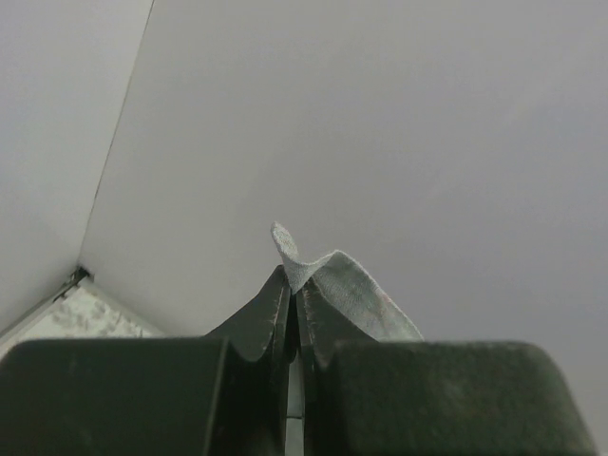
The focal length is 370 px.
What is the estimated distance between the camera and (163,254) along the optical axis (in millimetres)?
598

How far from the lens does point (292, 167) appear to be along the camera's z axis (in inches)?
18.59

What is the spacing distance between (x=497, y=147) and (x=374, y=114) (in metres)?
0.137

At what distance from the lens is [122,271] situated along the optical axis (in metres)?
0.642

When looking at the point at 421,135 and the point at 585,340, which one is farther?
the point at 585,340

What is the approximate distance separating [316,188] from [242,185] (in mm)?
101

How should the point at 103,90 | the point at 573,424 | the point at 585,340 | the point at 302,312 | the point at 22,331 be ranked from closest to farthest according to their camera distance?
the point at 573,424 → the point at 302,312 → the point at 103,90 → the point at 585,340 → the point at 22,331

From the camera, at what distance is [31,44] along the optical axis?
0.304 meters

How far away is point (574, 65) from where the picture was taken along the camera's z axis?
35.1 cm

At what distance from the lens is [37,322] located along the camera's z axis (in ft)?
1.872

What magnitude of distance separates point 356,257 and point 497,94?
0.254 m

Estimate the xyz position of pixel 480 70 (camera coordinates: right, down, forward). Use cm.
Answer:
(18.5, -16.2, 37.1)

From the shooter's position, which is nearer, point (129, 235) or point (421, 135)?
point (421, 135)

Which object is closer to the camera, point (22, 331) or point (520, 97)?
point (520, 97)

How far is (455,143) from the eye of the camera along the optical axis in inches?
16.15

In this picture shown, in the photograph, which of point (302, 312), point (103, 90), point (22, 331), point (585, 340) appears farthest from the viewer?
point (22, 331)

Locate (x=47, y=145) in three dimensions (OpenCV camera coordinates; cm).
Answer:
(-26.9, -9.2, 39.7)

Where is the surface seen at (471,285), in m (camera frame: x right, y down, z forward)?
(0.231, 0.071, 0.489)

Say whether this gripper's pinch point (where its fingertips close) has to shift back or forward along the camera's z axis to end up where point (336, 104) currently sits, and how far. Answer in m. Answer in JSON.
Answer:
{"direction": "forward", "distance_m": 0.273}

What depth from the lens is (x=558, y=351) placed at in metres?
0.504

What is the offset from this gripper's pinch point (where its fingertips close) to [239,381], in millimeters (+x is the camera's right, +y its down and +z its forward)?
(-5, -1, -108)

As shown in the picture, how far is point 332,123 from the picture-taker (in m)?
0.433

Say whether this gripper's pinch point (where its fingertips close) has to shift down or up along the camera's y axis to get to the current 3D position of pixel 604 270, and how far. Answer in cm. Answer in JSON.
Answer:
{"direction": "down", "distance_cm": 2.8}

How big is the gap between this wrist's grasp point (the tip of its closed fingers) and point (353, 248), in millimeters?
365

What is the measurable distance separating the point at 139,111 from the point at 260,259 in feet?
0.855

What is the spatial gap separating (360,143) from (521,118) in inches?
6.61

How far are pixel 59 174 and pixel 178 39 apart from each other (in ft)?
0.710
